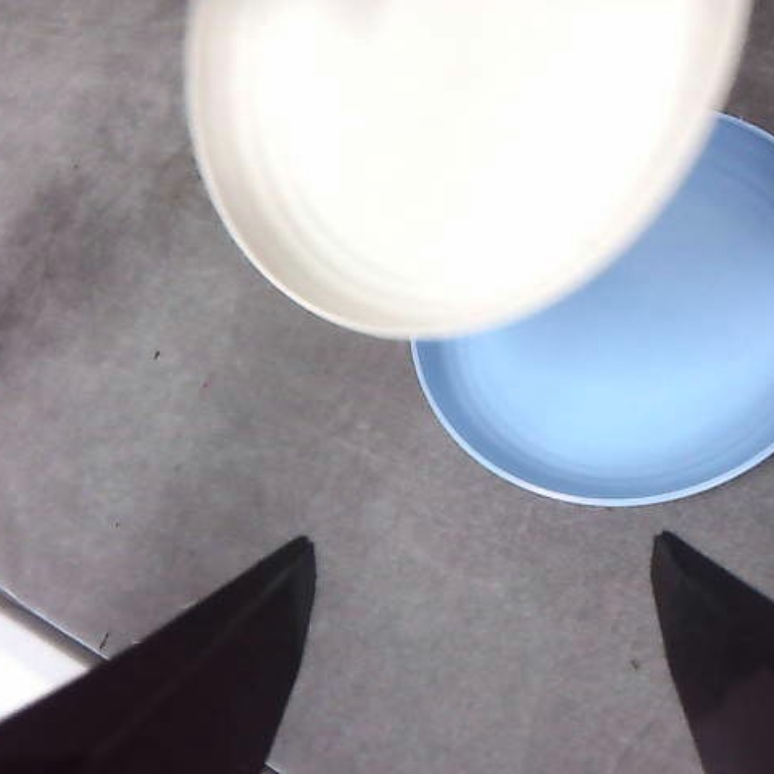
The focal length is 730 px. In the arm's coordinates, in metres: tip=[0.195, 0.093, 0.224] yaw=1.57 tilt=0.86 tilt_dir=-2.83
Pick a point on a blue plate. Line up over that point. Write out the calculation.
Blue plate: at (642, 391)
Spot straight below the gripper: (648, 656)
Offset right in the picture ≈ 0.009 m
Offset up in the picture ≈ 0.112 m
Picture right, in the arm's axes = (cos(yaw), sin(yaw)) = (cos(1.57), sin(1.57)) = (0.001, 1.000)
Picture up, in the arm's axes = (-sin(yaw), cos(yaw)) = (-1.000, 0.001)
Move = offset right · picture right + offset up · picture up = 0.009 · (0.001, 1.000) + 0.112 · (-1.000, 0.001) = (-0.112, 0.009) m
Goal = tip + move = (0.195, 0.093) + (-0.112, 0.009) = (0.083, 0.102) m
Distance to move = √((-0.112)² + 0.009²) = 0.112 m
Lined up to begin with (within 0.02 m)? 0.112 ≥ 0.02, so no
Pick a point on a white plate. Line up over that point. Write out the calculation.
White plate: at (428, 165)
Spot straight below the gripper: (648, 656)
Offset right in the picture ≈ -0.053 m
Offset up in the picture ≈ 0.170 m
Picture right, in the arm's axes = (cos(yaw), sin(yaw)) = (cos(1.57), sin(1.57)) = (0.001, 1.000)
Picture up, in the arm's axes = (-sin(yaw), cos(yaw)) = (-1.000, 0.001)
Move = offset right · picture right + offset up · picture up = -0.053 · (0.001, 1.000) + 0.170 · (-1.000, 0.001) = (-0.170, -0.053) m
Goal = tip + move = (0.195, 0.093) + (-0.170, -0.053) = (0.025, 0.040) m
Distance to move = √((-0.170)² + (-0.053)²) = 0.178 m
Lined up to begin with (within 0.02 m)? 0.178 ≥ 0.02, so no
